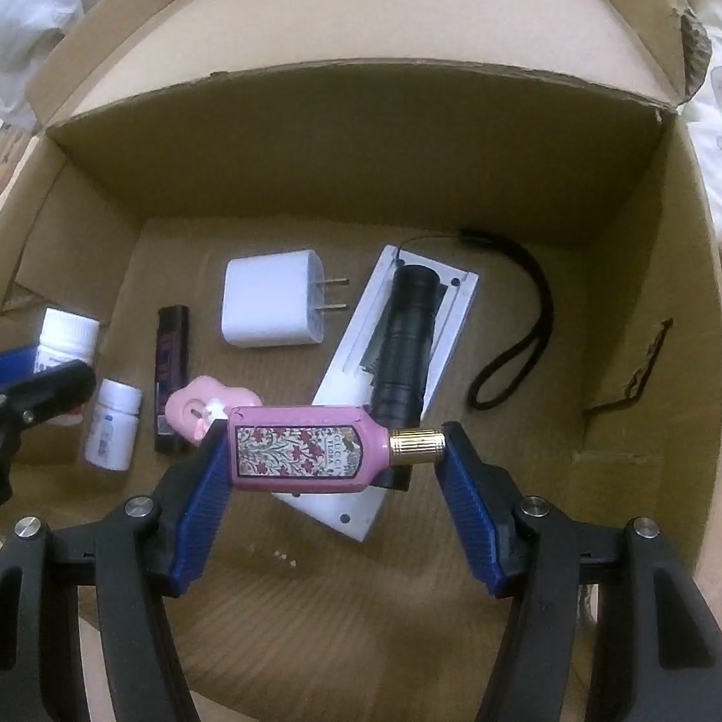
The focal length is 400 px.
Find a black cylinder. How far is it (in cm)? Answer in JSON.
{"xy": [397, 400], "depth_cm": 13.9}
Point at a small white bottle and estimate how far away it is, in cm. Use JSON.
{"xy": [115, 415], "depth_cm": 18.5}
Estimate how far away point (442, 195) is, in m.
0.162
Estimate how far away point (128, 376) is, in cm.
21.3
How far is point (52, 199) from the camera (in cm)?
17.0
